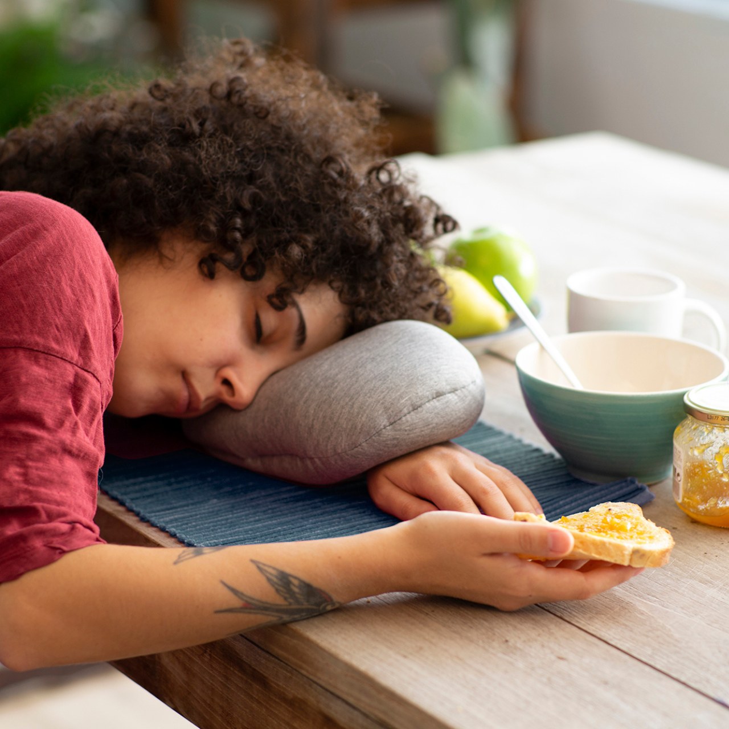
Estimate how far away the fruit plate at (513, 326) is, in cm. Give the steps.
Opposite edges: (466, 348), (541, 307)
Real size ≈ 6.8 cm
Size in pixels = √((541 − 466)² + (348 − 307)²) = 85 px
Focal length ≈ 2010 px
Distance = focal length × real size ÷ size in pixels = 2010 × 6.8 ÷ 85 = 160.8 cm
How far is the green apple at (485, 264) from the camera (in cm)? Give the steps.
Opposite edges: (455, 239), (533, 297)
Real size ≈ 7.9 cm
Size in pixels = √((533 − 455)² + (297 − 239)²) = 97 px
Distance = focal length × real size ÷ size in pixels = 2010 × 7.9 ÷ 97 = 163.7 cm
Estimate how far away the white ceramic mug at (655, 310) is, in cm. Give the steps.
Opposite edges: (567, 299), (722, 321)
Real size ≈ 11.7 cm
Size in pixels = √((722 − 567)² + (321 − 299)²) = 157 px
Distance = focal length × real size ÷ size in pixels = 2010 × 11.7 ÷ 157 = 149.8 cm
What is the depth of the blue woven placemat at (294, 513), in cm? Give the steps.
Opposite edges: (98, 481), (645, 485)
Real size ≈ 37.0 cm
Size in pixels = √((645 − 98)² + (485 − 481)²) = 547 px
Distance = focal length × real size ÷ size in pixels = 2010 × 37.0 ÷ 547 = 136.0 cm
